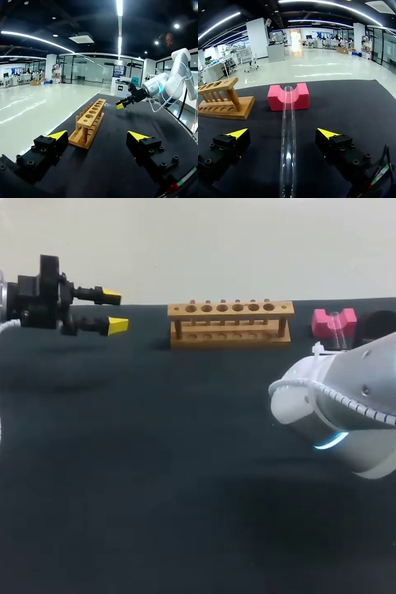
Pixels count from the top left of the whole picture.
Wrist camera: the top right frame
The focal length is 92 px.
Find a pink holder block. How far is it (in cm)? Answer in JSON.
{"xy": [275, 101], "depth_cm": 17.9}
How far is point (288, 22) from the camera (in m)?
4.747
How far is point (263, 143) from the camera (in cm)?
13.4
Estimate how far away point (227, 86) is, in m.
0.133
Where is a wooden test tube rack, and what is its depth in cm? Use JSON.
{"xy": [220, 99], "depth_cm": 22.1}
